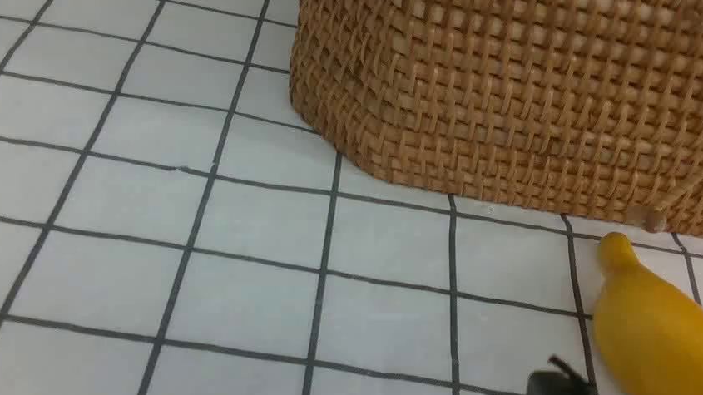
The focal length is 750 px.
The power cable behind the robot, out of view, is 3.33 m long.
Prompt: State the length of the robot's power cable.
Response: 3.33 m

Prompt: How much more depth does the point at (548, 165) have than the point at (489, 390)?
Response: ~5.1 centimeters

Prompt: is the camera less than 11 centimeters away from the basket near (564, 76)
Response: no

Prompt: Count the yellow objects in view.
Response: one

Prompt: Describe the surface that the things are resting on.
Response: They are on a white surface with a grid of dark lines.

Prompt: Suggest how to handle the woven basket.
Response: grip it gently without crushing the weave

